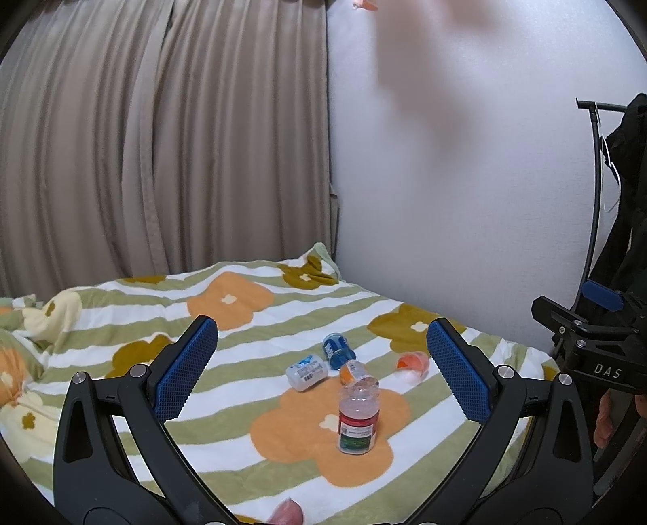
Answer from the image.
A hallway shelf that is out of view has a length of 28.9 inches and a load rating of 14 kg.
What distance is there between the blue cup at (338, 351) and the spot at (353, 371)?
Answer:
Roughly 96 millimetres.
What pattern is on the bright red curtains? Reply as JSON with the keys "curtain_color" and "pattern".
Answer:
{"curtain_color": "greyish beige, not bright red", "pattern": "plain"}
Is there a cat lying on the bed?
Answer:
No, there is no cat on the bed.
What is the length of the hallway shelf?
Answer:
The hallway shelf is 28.9 inches long.
Camera-to-spot at (353, 371) range?
Answer:
Roughly 455 millimetres.
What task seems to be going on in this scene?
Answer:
Picking up small items from a bed
what is distance of the blue cup at (338, 351) to the camera
Answer:
Roughly 547 millimetres.
